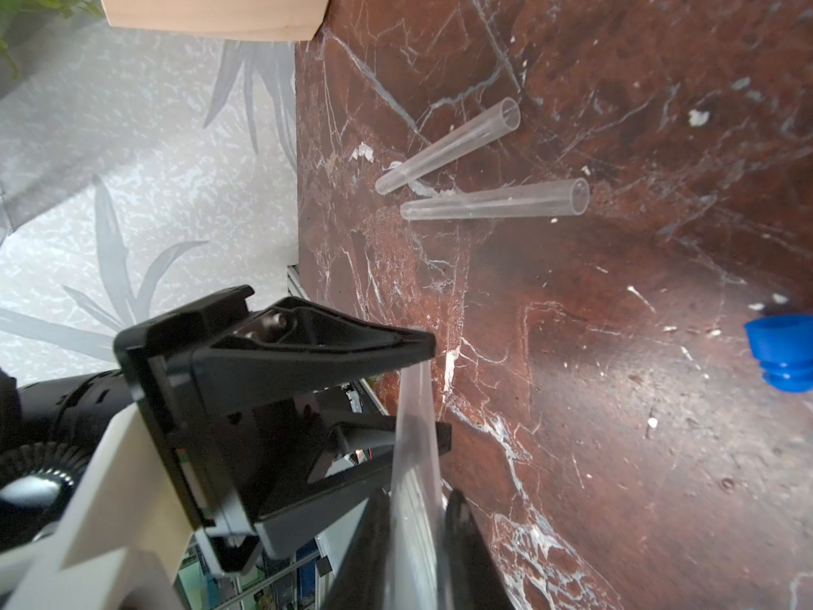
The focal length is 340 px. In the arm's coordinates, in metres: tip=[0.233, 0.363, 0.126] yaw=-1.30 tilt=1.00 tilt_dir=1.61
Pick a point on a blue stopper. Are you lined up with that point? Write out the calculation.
Blue stopper: at (786, 337)
Going straight down, the gripper lands at: (429, 496)
Offset right in the image ≈ 0.045 m
Offset up in the image ≈ 0.039 m
Image right, in the arm's axes = (cos(yaw), sin(yaw)) = (cos(-1.30), sin(-1.30)) = (0.267, -0.964)
Image up, in the arm's axes = (-sin(yaw), cos(yaw)) = (0.964, 0.267)
Move = offset right × image right + offset up × image up = 0.045 × (0.267, -0.964) + 0.039 × (0.964, 0.267) = (0.050, -0.033) m
Target = tip + move = (0.233, 0.363) + (0.050, -0.033) = (0.283, 0.330) m
Length of the move = √(0.050² + (-0.033)²) = 0.060 m
Lined up (within 0.02 m)? 0.060 ≥ 0.02, so no
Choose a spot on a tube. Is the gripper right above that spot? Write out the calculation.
Tube: at (498, 121)
Going straight down, the gripper lands at: (429, 496)
Offset right in the image ≈ -0.078 m, ignoring height (the point only appears right of the landing spot because of the viewpoint)
Offset up in the image ≈ 0.115 m
Image right, in the arm's axes = (cos(yaw), sin(yaw)) = (cos(-1.30), sin(-1.30)) = (0.267, -0.964)
Image up, in the arm's axes = (-sin(yaw), cos(yaw)) = (0.964, 0.267)
Move = offset right × image right + offset up × image up = -0.078 × (0.267, -0.964) + 0.115 × (0.964, 0.267) = (0.090, 0.106) m
Target = tip + move = (0.233, 0.363) + (0.090, 0.106) = (0.323, 0.469) m
Length of the move = √(0.090² + 0.106²) = 0.139 m
Lined up (within 0.02 m)? 0.139 ≥ 0.02, so no
